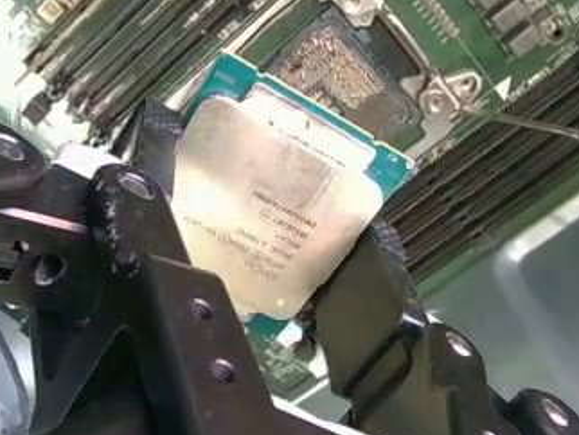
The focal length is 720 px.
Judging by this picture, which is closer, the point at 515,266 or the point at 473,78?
the point at 473,78

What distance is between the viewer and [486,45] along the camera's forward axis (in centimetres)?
24.9

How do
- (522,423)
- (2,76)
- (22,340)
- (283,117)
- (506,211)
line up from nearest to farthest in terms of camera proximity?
(522,423) → (283,117) → (2,76) → (506,211) → (22,340)

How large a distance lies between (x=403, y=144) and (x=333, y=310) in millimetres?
123

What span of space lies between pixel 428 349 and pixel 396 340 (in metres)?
0.011

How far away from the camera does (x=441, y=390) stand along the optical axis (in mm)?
109

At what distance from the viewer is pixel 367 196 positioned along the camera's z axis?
148 mm

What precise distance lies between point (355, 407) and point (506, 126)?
0.520 feet

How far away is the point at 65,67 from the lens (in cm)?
23.1

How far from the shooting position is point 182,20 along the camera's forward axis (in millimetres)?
231

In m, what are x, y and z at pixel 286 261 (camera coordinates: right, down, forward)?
(-0.001, 0.009, 0.153)

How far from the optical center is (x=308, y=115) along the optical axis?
0.141 metres

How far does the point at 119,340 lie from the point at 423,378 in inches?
2.02

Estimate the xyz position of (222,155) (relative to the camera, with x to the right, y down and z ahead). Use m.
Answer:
(-0.013, -0.012, 0.140)

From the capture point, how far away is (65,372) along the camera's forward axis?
0.326 feet

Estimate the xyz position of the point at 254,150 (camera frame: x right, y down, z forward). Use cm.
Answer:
(-0.7, -1.3, 14.1)

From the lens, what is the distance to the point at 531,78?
257 millimetres

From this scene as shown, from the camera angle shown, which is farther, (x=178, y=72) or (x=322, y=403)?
(x=322, y=403)

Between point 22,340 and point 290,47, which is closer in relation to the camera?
point 290,47

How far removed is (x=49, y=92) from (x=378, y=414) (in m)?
0.162

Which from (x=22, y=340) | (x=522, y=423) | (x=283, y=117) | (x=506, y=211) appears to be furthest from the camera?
(x=22, y=340)

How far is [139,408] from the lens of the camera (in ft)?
0.255
